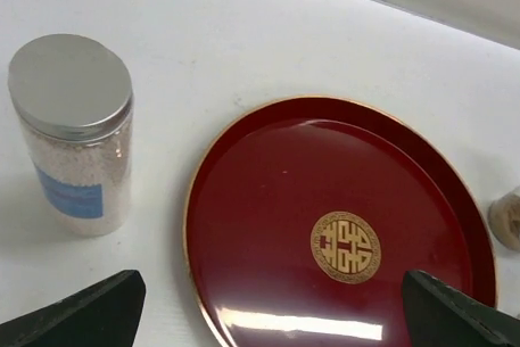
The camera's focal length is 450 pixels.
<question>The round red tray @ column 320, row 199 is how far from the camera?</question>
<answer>0.421 metres</answer>
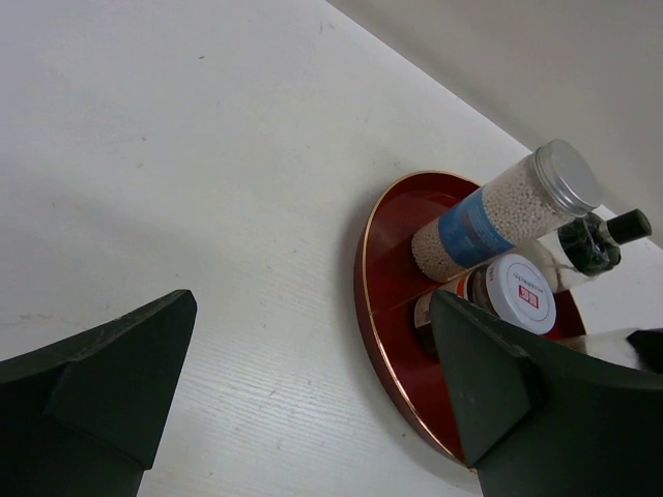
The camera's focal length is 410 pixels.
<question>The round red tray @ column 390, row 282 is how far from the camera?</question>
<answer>0.356 metres</answer>
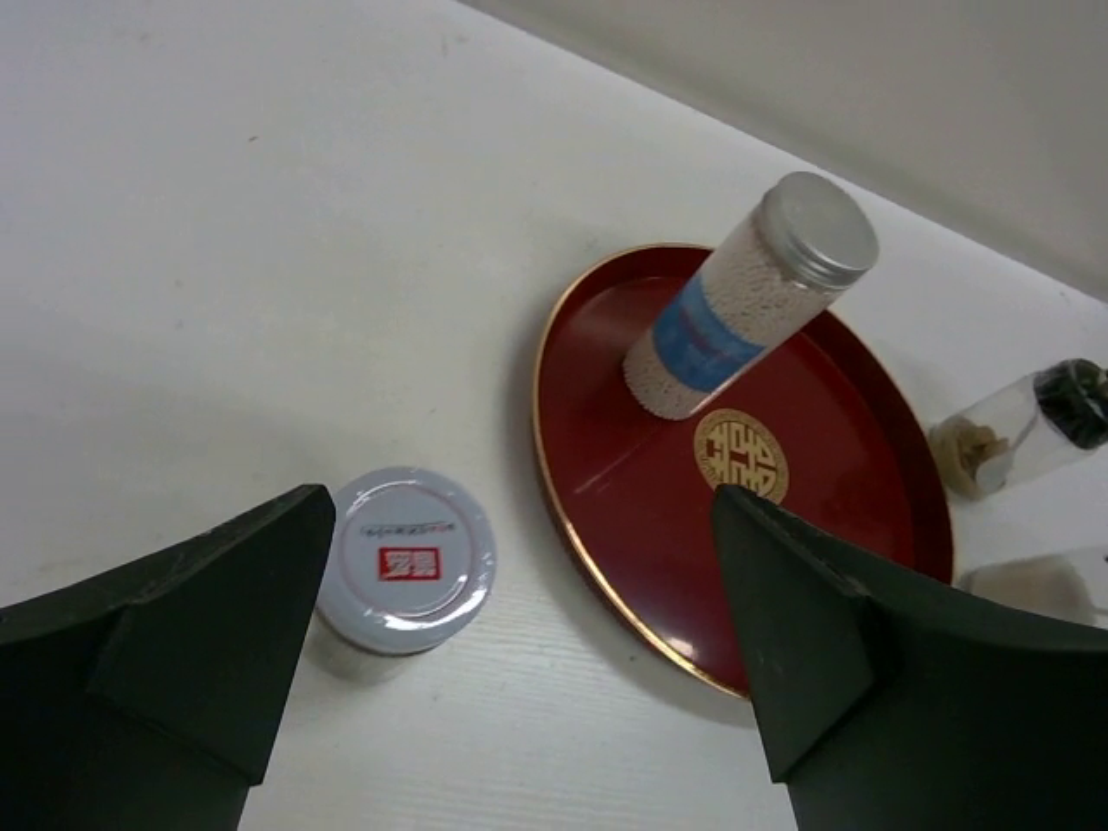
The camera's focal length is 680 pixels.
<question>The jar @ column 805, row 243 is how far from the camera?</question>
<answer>0.291 metres</answer>
